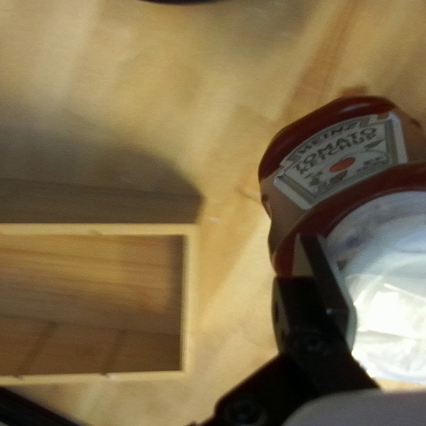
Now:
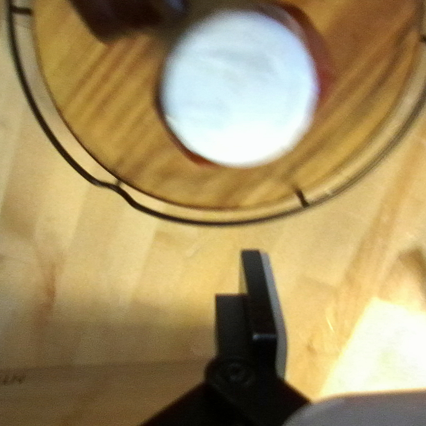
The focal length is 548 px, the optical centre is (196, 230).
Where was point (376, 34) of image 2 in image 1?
out of view
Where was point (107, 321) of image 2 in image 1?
[33, 129]
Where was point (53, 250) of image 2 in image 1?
out of view
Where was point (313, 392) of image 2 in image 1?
[236, 239]
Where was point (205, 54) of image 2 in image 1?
out of view
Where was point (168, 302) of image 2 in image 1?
[98, 114]
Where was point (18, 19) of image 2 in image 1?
out of view
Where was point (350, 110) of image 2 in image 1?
out of view
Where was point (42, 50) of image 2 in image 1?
out of view
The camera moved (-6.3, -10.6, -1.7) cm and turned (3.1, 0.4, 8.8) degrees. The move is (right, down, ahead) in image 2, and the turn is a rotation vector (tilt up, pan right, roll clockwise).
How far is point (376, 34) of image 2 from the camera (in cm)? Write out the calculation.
In image 1: out of view, so can't triangulate
Depth by eye ≈ 31.9 cm
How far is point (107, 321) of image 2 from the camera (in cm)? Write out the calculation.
In image 1: (33, 129)
Lens distortion: small
With the camera's turn undone = (33, 129) rotated by (-3.1, -0.4, -8.8) degrees = (19, 185)
Parallax in y = 185 − 321 = -136 px
Pixels from centre = 185 − 230 = -45 px
Depth = (focal length × move down − pixels from centre × move ahead) / parallax = (548 × (-10.6) − (-45) × (-1.7)) / (-136) = (-5808.8 − 76.5) / (-136) = -5885.3 / (-136) = 43.3 cm
